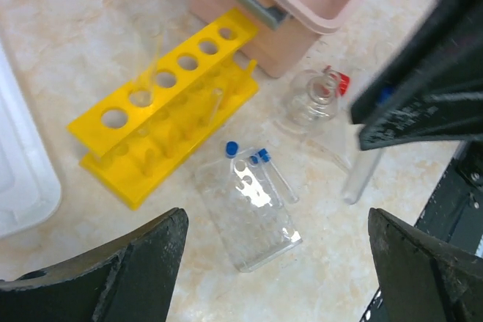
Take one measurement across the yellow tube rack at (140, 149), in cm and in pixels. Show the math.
Actual span ≈ 24.5 cm
Edges: (94, 175), (251, 22)
Span in pixels = √((251 - 94)² + (175 - 22)²) = 219 px
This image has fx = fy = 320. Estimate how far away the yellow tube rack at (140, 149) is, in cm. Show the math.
Distance = focal length · actual span / span in pixels = 320 · 24.5 / 219 = 35.8 cm
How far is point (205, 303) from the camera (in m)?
0.350
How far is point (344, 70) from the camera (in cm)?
53.3
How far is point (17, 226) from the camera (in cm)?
29.7
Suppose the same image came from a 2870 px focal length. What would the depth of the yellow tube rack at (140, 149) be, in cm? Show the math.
Distance = focal length · actual span / span in pixels = 2870 · 24.5 / 219 = 321.1 cm
